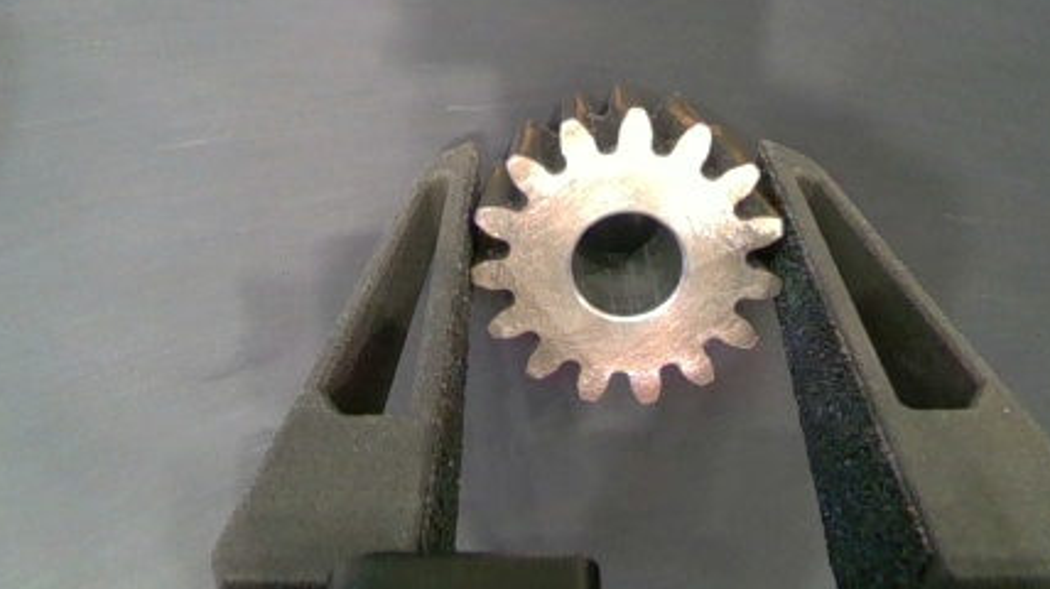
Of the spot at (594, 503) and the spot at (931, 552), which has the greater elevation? The one that's higher is the spot at (931, 552).
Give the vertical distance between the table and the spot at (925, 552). Measured up from the table, the spot at (925, 552) is at 75 millimeters.
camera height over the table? The camera is 130 millimeters above the table.
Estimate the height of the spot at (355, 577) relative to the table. The spot at (355, 577) is 83 millimeters above the table.
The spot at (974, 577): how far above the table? The spot at (974, 577) is 78 millimeters above the table.
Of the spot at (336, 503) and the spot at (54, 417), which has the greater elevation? The one that's higher is the spot at (336, 503).
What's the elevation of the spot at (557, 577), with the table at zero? Relative to the table, the height of the spot at (557, 577) is 82 millimeters.
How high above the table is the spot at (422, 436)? Measured up from the table, the spot at (422, 436) is at 68 millimeters.
